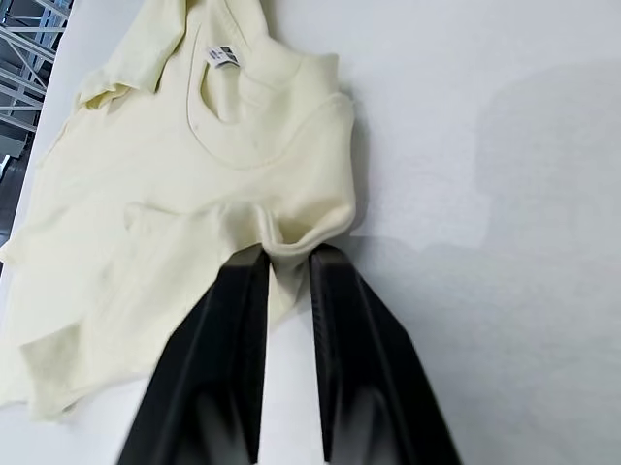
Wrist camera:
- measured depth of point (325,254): 7.7 cm
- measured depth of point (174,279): 14.7 cm
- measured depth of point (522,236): 7.3 cm
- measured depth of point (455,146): 8.6 cm
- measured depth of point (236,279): 7.2 cm
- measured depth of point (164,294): 15.2 cm
